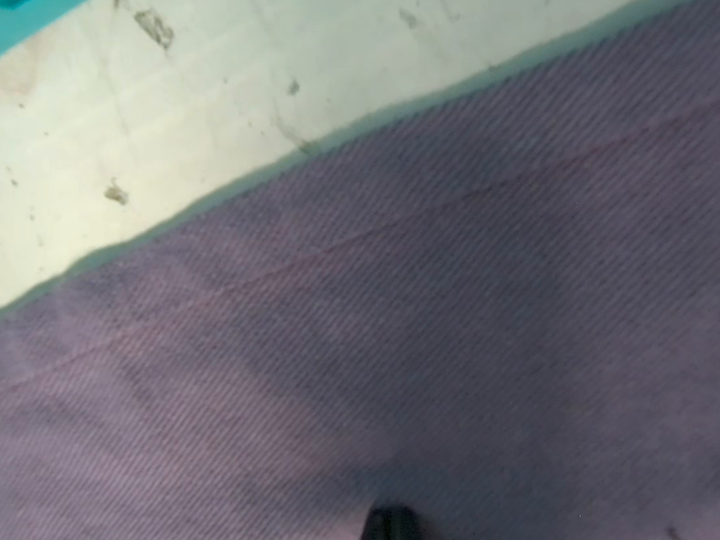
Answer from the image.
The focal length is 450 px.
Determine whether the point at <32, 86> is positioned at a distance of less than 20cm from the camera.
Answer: yes
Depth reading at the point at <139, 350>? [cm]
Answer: ~10.2cm
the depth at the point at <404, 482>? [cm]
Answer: ~9.3cm
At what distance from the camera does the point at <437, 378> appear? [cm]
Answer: ~8.8cm
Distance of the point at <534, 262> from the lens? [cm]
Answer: ~8.1cm
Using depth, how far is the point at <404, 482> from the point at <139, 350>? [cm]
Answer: ~6.4cm
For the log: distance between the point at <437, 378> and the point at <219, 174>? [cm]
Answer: ~5.9cm
